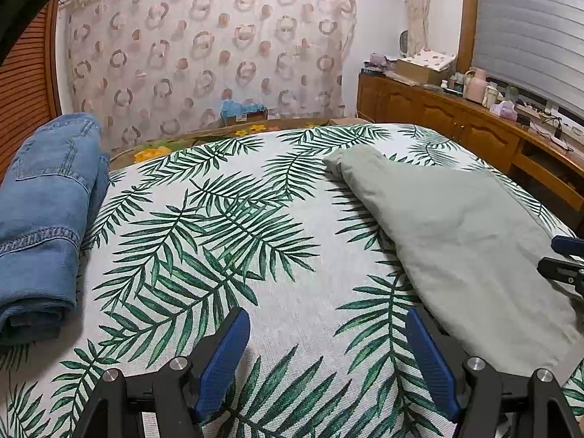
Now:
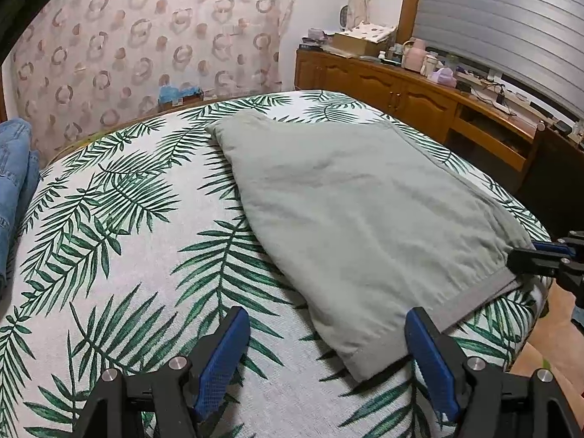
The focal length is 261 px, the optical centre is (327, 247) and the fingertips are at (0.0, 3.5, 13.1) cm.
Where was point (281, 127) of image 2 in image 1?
[398, 169]
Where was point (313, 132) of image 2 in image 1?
[433, 180]
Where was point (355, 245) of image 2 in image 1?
[498, 308]
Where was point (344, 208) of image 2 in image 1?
[483, 271]
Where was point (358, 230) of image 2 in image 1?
[497, 294]
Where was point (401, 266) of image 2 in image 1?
[532, 328]
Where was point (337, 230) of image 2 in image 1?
[483, 294]
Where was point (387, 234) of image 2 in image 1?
[518, 299]
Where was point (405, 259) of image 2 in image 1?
[533, 321]
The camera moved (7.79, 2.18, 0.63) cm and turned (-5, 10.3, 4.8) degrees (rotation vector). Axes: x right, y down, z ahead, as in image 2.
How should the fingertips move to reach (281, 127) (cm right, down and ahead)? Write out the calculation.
Match in image 1: (398, 169)
Lens distortion: too large to triangulate
Estimated depth ≈ 26.7 cm
Right of the camera ≈ -5.2 cm
Down from the camera ≈ -13.5 cm
Offset = (right, down, depth) − fingertips = (-5.2, -13.5, 26.7) − (0.0, 3.5, 13.1) = (-5.2, -17.0, 13.6) cm
Would the fingertips close on that exact spot? no
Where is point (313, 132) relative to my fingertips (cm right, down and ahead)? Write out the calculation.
Match in image 1: (433, 180)
Lens distortion: too large to triangulate
Estimated depth ≈ 27.4 cm
Right of the camera ≈ -1.5 cm
Down from the camera ≈ -13.0 cm
Offset = (right, down, depth) − fingertips = (-1.5, -13.0, 27.4) − (0.0, 3.5, 13.1) = (-1.5, -16.5, 14.3) cm
Would the fingertips close on that exact spot? no
